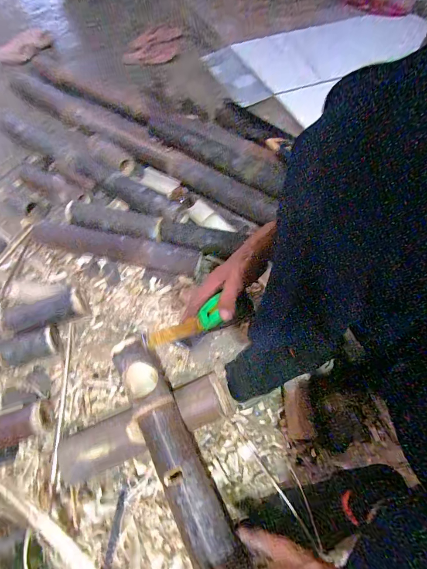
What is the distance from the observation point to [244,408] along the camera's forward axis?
0.571 meters

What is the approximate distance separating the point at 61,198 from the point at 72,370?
19.63 inches

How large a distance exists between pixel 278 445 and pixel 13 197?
0.922 meters

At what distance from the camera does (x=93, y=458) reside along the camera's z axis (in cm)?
46.5

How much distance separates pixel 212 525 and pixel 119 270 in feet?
1.776

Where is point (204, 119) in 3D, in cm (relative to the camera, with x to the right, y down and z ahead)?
(-3.5, -59.0, 107.9)

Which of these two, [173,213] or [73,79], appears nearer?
[173,213]

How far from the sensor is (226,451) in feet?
1.747

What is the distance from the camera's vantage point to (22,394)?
1.851ft

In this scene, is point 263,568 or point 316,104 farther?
point 316,104

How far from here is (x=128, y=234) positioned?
702 millimetres

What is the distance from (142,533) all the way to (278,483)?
24.0cm

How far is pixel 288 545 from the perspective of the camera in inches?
15.00

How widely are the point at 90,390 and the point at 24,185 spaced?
630mm

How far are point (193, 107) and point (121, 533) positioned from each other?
1.164 meters

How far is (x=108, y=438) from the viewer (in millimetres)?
495

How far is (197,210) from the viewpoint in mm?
781

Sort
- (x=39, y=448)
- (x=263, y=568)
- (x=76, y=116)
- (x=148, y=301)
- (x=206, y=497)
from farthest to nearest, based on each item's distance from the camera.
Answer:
(x=76, y=116), (x=148, y=301), (x=39, y=448), (x=206, y=497), (x=263, y=568)

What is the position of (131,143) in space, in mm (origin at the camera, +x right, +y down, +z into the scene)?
(-241, -410, 865)

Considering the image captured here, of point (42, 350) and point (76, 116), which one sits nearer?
point (42, 350)

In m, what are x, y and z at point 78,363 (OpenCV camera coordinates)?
(-0.289, 0.168, 0.603)

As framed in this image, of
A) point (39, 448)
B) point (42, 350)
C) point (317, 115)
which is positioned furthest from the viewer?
point (317, 115)

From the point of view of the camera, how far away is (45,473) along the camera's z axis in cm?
47.8
